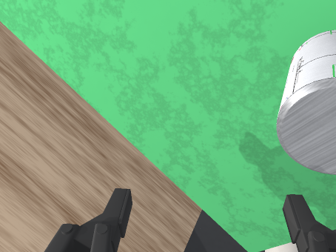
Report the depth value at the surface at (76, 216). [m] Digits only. 0.58
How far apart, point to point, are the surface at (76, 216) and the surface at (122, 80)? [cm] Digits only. 33
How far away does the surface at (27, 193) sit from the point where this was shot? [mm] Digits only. 548
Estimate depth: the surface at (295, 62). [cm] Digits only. 23
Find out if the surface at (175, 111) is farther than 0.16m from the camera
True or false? true
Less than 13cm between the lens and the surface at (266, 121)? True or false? false
